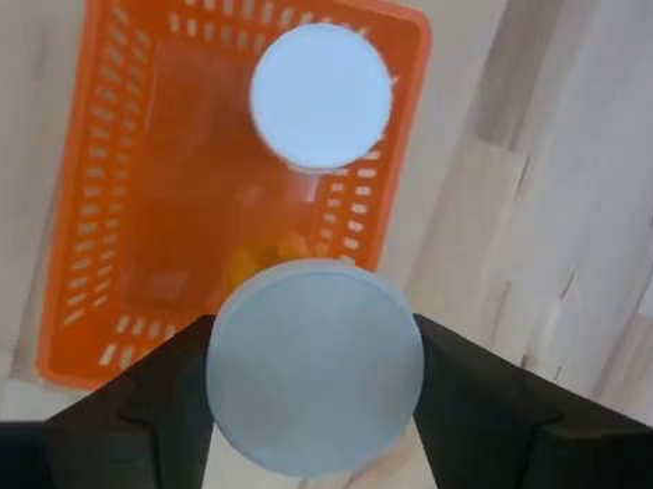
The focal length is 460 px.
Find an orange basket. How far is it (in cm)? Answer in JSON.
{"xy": [179, 193], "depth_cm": 20.9}
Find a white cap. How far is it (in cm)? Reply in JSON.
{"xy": [323, 85], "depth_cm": 14.2}
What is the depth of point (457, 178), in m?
0.223
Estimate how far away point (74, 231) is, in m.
0.160
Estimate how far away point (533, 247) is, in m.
0.233
